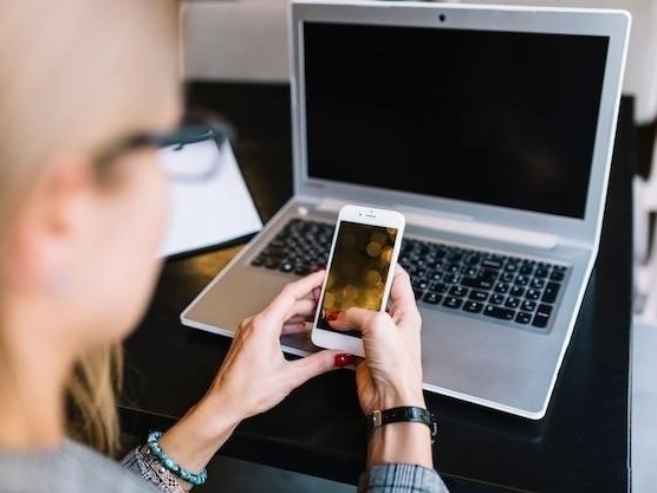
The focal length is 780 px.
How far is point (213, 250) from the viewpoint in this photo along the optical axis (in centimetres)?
103

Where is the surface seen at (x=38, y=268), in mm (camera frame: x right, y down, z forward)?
(-174, 14, 471)

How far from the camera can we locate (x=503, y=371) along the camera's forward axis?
0.76 m

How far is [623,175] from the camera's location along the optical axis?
1134 millimetres

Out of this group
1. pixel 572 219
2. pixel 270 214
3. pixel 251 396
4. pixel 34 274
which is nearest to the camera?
pixel 34 274

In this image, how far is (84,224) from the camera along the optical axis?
18.6 inches

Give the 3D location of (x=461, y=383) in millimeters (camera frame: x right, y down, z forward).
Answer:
(129, 133, 756)

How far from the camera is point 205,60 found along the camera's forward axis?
1632mm

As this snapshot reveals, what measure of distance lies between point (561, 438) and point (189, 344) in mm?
406

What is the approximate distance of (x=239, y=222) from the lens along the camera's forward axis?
106 cm

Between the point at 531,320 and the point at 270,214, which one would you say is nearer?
the point at 531,320

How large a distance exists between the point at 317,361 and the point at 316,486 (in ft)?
1.00

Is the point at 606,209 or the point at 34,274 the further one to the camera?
the point at 606,209

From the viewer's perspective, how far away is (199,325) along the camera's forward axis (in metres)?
0.88

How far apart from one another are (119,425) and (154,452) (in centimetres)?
7

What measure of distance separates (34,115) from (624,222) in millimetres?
809

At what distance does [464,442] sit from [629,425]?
6.2 inches

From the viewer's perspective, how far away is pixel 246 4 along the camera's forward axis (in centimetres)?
155

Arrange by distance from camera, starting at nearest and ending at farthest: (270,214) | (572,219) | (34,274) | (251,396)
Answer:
(34,274) < (251,396) < (572,219) < (270,214)

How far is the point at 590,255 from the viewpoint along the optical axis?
2.98ft

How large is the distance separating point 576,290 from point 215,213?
482 mm

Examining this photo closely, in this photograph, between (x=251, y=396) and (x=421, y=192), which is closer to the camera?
(x=251, y=396)

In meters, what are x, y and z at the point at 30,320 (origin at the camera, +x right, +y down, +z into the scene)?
(-0.19, 0.05, 0.49)
